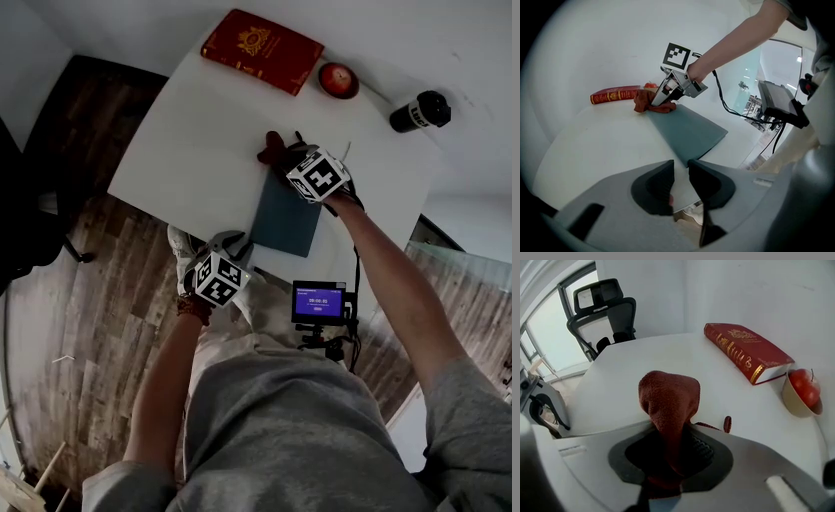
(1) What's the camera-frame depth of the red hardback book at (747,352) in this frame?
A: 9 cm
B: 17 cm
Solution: B
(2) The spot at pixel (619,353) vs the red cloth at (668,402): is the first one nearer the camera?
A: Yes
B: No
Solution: B
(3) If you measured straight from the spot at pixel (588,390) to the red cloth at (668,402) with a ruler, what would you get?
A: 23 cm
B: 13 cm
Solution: A
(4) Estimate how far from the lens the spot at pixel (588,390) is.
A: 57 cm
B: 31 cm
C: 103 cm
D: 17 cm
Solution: D
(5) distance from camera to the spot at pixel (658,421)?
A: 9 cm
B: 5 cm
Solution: A
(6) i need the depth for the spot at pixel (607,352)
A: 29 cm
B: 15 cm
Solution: A
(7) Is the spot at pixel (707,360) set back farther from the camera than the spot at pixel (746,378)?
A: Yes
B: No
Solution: A
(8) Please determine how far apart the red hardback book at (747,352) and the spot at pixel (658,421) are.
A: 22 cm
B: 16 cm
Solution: A
